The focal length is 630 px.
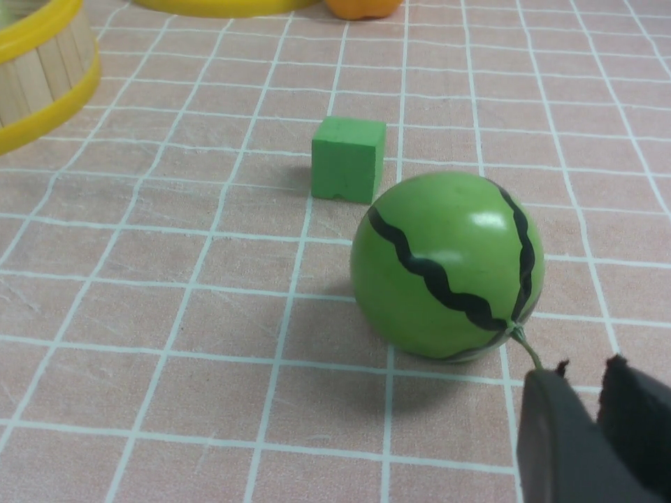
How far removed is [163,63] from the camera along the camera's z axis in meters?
0.482

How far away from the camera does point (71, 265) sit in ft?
1.036

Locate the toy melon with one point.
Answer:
(448, 265)

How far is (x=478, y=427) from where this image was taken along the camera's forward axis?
0.248 meters

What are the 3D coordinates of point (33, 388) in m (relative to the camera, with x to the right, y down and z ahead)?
(-0.124, 0.057, 0.260)

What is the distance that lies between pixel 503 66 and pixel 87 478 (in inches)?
15.74

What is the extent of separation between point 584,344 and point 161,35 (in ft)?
1.340

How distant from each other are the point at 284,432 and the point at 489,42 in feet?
1.260

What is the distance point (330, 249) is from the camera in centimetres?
32.6

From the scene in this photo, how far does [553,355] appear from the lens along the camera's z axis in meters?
0.276

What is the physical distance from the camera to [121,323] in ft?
0.944

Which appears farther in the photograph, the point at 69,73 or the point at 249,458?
the point at 69,73

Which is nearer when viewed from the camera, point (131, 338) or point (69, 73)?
point (131, 338)

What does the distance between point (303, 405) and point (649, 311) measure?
16.7 cm

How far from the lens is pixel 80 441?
243 millimetres

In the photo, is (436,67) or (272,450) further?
(436,67)

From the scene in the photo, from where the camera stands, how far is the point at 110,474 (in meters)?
0.233

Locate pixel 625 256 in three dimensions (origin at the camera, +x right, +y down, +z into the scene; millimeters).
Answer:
(147, 2, 325)
